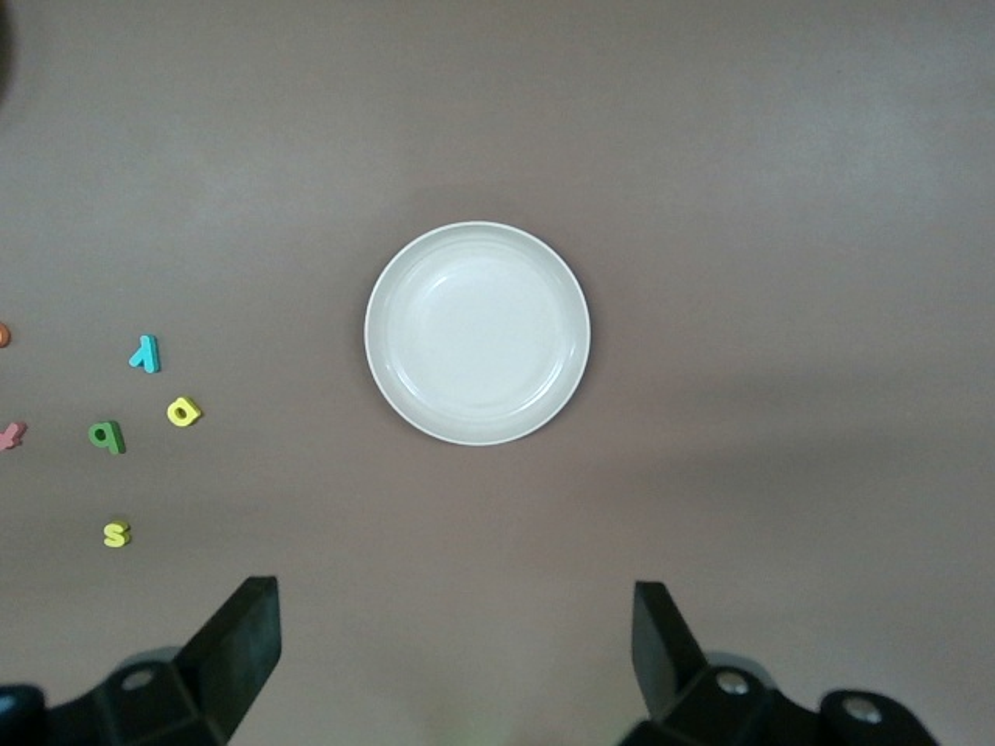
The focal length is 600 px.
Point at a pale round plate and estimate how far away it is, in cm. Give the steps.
Location: (478, 325)
Opposite edges: (366, 334), (590, 334)
Size in the image = 590 − 366 = 224 px
Actual size ≈ 19.9 cm
Distance = focal length × actual size / size in the image = 600 × 19.9 / 224 = 53.3 cm
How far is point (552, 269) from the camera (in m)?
0.530
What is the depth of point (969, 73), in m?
0.512
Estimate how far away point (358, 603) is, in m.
0.606
